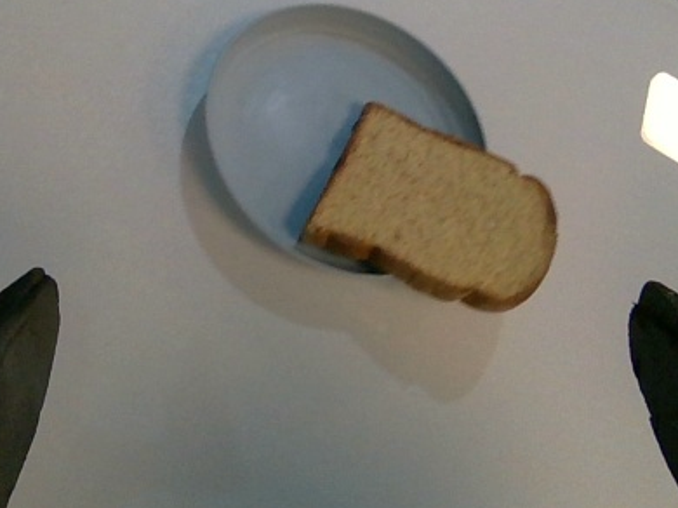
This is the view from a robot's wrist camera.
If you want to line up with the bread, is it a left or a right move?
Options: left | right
right
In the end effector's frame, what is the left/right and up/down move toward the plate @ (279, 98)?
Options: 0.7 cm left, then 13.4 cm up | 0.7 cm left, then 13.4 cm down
0.7 cm left, then 13.4 cm down
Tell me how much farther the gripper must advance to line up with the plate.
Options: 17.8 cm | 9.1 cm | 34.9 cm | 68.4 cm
34.9 cm
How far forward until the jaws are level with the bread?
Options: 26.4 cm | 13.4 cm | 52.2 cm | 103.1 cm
26.4 cm
